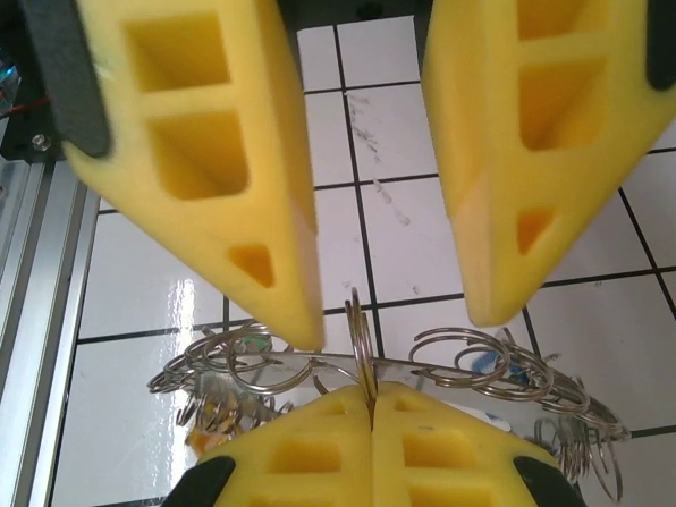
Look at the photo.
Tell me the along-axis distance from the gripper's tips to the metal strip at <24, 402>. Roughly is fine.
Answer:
The axial distance from the jaws to the metal strip at <24, 402> is 14 cm.
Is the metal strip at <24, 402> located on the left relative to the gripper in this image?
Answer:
Yes.
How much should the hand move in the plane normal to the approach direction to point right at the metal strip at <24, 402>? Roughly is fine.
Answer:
To line the gripper up with the metal strip at <24, 402> in its own frame, it should move 21 cm left and 14 cm down.
